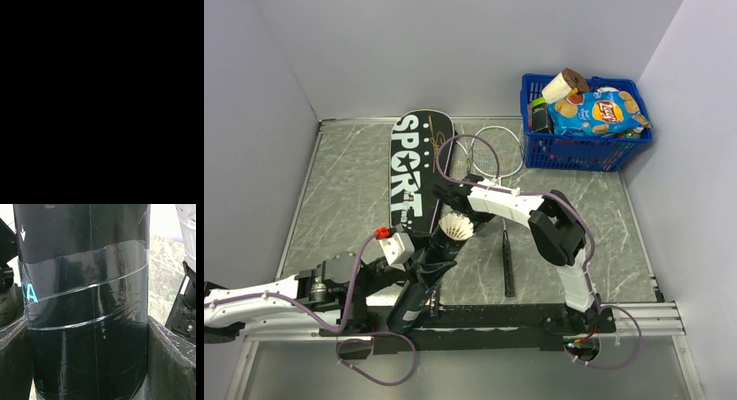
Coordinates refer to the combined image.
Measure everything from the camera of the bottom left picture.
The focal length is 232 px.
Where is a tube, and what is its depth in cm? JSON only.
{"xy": [88, 296], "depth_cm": 9.4}
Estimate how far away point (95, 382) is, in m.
0.105
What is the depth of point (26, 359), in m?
0.113
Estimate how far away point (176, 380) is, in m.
0.081
